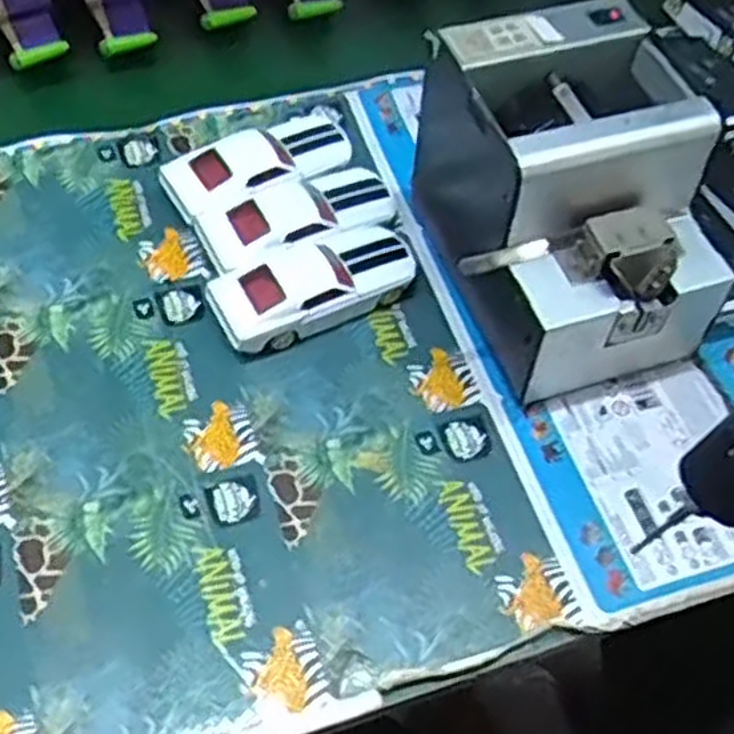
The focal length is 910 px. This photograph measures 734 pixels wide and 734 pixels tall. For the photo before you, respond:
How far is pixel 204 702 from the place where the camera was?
45.4 cm

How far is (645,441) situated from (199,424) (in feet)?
0.879

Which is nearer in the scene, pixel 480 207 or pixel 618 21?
pixel 618 21

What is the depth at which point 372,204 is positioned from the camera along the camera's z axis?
62.6 cm

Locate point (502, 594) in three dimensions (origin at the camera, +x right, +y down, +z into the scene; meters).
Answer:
(0.073, 0.123, 0.490)

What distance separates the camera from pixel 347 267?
1.930ft

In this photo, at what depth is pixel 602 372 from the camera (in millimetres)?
563

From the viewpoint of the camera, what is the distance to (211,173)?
622mm

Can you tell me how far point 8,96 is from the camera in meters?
0.762

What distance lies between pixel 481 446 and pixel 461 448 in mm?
12

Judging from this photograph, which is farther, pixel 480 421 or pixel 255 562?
pixel 480 421

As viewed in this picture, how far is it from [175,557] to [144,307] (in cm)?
17.7

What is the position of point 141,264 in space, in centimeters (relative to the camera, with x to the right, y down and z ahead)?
(-15.1, -6.9, 61.6)

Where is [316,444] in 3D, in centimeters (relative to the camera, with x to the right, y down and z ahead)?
(-3.0, 4.6, 54.2)

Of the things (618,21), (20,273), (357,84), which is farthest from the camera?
(357,84)

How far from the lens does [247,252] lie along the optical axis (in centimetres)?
58.7

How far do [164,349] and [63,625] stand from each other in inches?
7.08

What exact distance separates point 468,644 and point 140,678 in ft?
0.552

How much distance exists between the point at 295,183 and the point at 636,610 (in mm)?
346

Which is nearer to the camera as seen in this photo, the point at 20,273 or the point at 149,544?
the point at 149,544

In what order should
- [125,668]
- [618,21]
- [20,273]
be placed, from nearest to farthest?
[125,668], [618,21], [20,273]

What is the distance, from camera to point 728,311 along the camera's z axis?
1.867ft

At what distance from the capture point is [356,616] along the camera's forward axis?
0.480m
